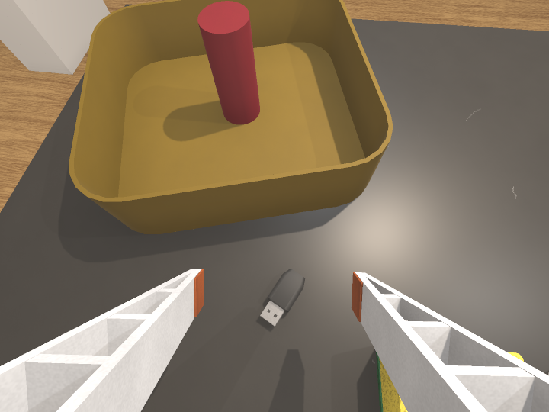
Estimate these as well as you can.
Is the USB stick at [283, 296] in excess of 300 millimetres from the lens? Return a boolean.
False
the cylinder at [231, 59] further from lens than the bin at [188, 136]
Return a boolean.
False
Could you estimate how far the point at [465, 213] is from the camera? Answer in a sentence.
From the viewpoint of this photo, the point at [465, 213] is 23.0 centimetres away.
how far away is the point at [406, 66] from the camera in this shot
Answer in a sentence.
The range from the camera to the point at [406, 66] is 30.0 centimetres.
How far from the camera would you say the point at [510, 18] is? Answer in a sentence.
Relative to the camera, the point at [510, 18] sits at a depth of 169.3 centimetres.
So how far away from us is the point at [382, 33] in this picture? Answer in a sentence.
The distance between the lens and the point at [382, 33] is 32.2 centimetres.
